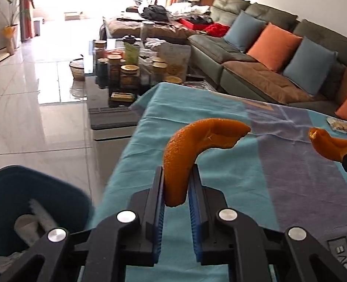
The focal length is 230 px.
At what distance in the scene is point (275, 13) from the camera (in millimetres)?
1865

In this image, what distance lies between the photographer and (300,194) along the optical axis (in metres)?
0.276

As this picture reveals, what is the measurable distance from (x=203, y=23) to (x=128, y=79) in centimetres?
192.6

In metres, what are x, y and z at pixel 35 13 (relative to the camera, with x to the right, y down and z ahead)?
(-2.881, -2.510, 3.477)

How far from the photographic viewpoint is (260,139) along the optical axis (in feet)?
1.192

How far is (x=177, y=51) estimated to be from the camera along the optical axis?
1.089 metres

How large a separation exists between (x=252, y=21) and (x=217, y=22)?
68.5 cm

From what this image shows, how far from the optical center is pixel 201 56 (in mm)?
2028

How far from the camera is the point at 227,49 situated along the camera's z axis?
1.970 meters

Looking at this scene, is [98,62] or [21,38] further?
[21,38]

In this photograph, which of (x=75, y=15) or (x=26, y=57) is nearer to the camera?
(x=26, y=57)

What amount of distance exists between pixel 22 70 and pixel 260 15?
2629 mm

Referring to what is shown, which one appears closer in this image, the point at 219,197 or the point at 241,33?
the point at 219,197

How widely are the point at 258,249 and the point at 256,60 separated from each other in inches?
80.41

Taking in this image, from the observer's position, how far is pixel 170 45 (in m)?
1.084

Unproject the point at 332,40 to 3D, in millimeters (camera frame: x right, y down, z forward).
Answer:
(1289, -763, 1362)

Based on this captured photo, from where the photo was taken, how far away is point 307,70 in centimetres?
141.6

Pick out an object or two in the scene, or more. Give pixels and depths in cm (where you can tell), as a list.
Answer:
- curved peel (198, 148)
- long green sofa (331, 38): 137.4 cm
- teal bin (0, 208): 27.2 cm
